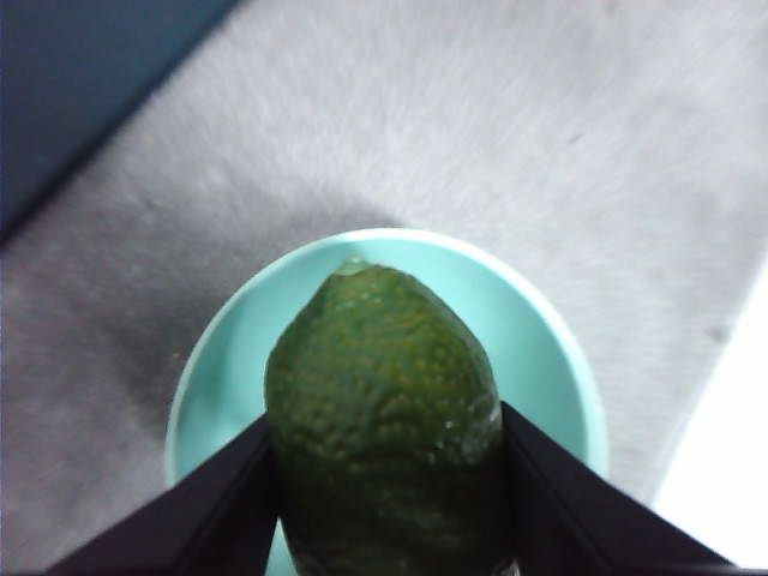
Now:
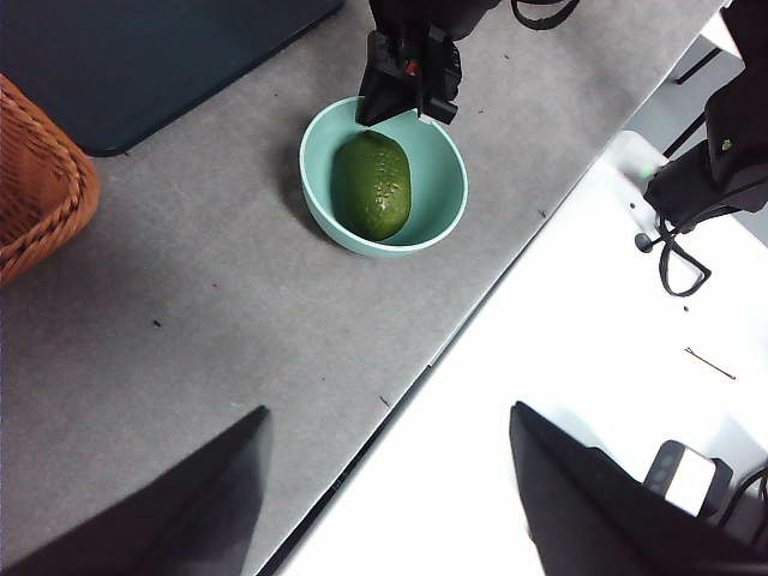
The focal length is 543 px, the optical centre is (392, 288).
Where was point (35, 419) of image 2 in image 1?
out of view
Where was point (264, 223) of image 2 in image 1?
hidden
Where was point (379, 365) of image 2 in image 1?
out of view
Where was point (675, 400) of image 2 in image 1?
out of view
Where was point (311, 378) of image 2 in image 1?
out of view
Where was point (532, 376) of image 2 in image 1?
out of view
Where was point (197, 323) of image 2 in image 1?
out of view
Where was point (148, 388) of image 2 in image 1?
out of view
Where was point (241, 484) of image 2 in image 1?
on the gripper
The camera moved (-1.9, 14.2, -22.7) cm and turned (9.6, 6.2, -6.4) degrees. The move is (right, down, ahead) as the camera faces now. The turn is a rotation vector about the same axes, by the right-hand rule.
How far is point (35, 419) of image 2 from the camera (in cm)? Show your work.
Match in image 1: out of view, so can't triangulate
Estimated depth ≈ 31.4 cm
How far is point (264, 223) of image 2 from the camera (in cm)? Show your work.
Match in image 1: hidden, so can't triangulate
Estimated depth ≈ 39.4 cm
